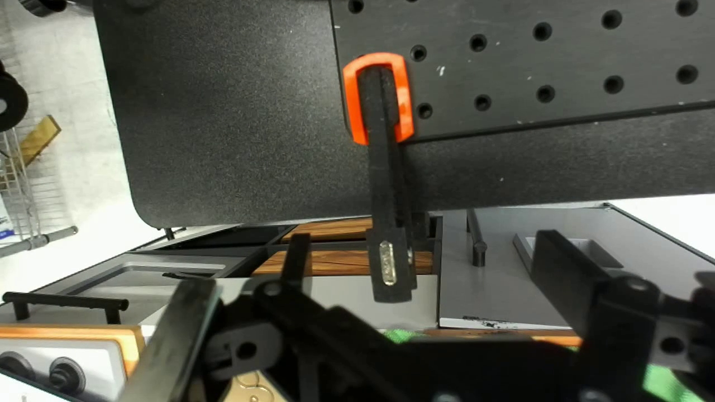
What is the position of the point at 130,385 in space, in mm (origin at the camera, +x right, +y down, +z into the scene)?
(-44, 36, 80)

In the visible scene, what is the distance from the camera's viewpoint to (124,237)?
47.31 inches

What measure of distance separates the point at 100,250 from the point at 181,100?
48.21 inches

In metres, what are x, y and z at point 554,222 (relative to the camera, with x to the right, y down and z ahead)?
(0.338, 0.036, 0.702)

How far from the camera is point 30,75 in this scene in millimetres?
1174

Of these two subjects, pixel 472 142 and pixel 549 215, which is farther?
pixel 549 215

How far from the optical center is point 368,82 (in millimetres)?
175

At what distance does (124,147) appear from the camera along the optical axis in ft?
0.83

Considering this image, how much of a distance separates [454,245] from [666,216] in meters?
0.49

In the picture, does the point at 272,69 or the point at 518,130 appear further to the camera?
the point at 272,69

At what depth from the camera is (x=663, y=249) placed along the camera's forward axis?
55.5 centimetres

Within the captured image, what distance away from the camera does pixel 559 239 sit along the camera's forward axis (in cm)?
14.8

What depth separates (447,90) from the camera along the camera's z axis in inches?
7.11

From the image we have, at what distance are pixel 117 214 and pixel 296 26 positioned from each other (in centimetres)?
119.3

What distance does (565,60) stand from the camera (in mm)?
166

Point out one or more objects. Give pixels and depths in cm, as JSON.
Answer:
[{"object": "black table", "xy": [234, 112], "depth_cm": 22.7}, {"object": "towel", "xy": [664, 384], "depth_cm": 32.9}]

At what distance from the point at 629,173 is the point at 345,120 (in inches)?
5.04

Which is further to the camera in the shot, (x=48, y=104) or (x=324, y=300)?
(x=48, y=104)
